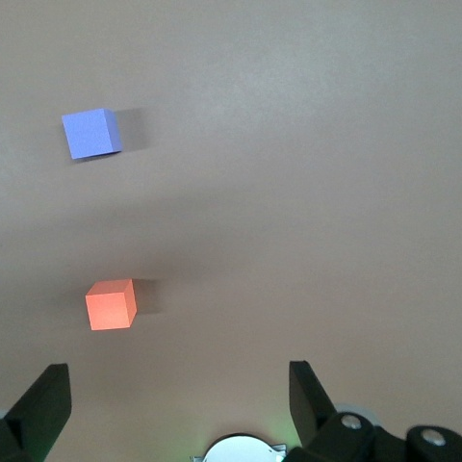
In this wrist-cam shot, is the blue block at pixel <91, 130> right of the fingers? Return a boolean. false
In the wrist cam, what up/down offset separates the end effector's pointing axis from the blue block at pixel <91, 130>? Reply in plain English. In the end effector frame, the vertical misalignment between the approach axis and the blue block at pixel <91, 130> is 15.9 cm up.
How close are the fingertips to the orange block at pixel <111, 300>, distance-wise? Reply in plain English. The distance from the fingertips to the orange block at pixel <111, 300> is 43.8 cm.
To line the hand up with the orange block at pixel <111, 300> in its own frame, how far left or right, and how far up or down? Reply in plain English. In the tool frame, pointing the fingers straight at the orange block at pixel <111, 300> calls for a shift of 13.0 cm left and 9.4 cm down.
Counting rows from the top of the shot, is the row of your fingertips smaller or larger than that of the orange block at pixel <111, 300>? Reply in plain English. The row number is larger for the fingertips.
